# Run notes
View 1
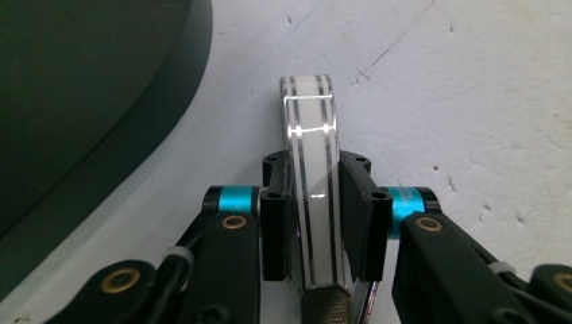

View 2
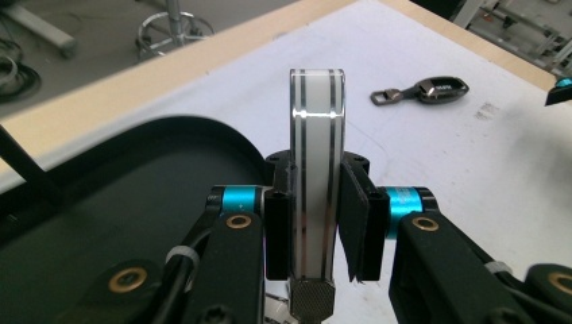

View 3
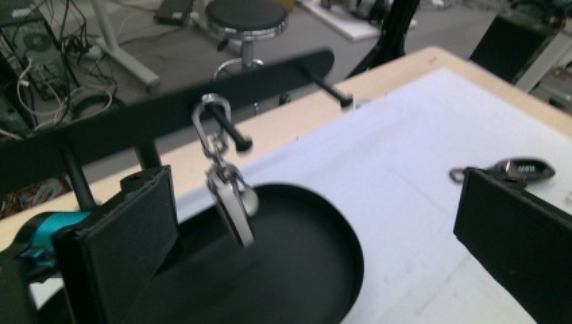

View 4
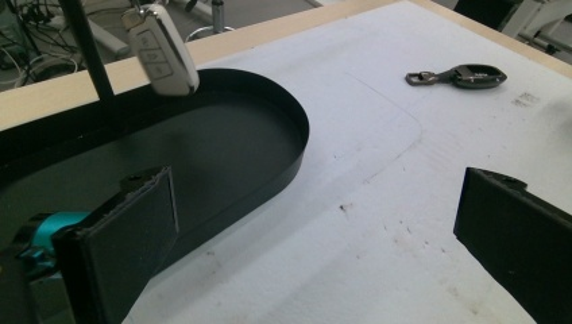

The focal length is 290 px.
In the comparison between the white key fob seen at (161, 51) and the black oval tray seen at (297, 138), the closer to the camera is the white key fob.
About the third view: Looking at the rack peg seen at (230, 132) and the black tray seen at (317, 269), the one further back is the black tray.
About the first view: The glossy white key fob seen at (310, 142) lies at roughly 88 millimeters from the camera.
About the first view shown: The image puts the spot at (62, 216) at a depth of 92 millimeters.
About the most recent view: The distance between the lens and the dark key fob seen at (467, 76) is 398 millimeters.
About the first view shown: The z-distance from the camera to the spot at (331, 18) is 123 millimeters.
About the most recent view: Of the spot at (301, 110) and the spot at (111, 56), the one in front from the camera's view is the spot at (301, 110).
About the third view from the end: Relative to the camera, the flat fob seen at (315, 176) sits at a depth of 93 millimeters.
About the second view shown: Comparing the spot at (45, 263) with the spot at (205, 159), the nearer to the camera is the spot at (45, 263).
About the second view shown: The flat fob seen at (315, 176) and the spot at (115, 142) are 230 millimeters apart.
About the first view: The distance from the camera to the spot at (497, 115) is 120 millimeters.
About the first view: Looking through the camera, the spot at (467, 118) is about 119 millimeters away.
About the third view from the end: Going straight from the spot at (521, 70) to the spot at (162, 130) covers 610 millimeters.
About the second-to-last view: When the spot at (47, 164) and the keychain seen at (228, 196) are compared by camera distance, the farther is the keychain seen at (228, 196).
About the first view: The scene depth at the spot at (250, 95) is 116 millimeters.
